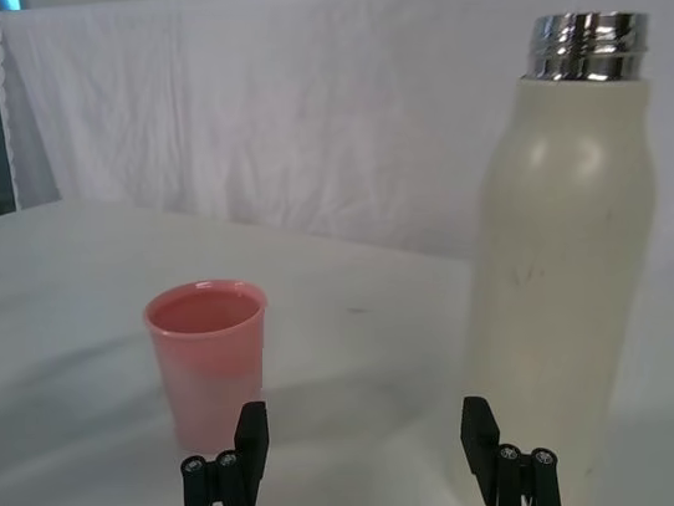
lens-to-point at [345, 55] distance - 0.614 m
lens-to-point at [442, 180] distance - 0.605 m
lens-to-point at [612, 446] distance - 0.289 m
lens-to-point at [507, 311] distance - 0.205 m
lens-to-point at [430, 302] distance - 0.472 m
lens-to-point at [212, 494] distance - 0.143 m
